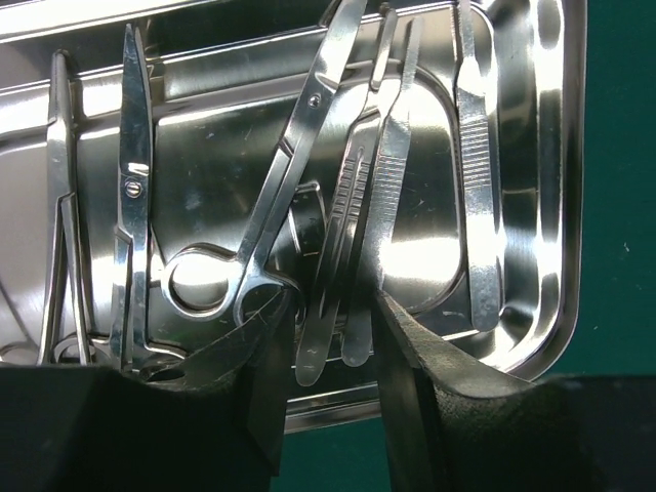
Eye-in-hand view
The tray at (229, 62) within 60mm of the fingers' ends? No
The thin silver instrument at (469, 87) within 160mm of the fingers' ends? Yes
